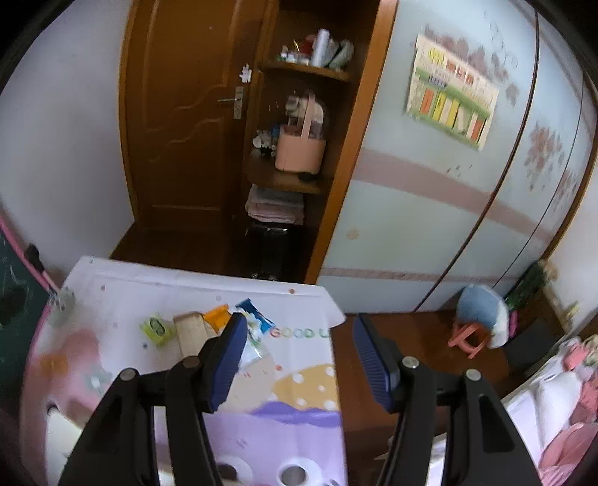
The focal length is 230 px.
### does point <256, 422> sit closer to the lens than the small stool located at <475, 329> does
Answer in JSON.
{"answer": true}

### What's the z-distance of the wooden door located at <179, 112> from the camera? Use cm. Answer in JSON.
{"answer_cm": 97.5}

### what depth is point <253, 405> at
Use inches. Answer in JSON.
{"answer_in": 11.7}

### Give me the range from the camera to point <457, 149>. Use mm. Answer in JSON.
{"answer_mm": 619}

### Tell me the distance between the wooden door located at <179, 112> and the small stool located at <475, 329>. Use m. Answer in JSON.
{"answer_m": 2.159}

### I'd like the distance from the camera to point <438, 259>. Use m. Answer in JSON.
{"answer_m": 1.016}

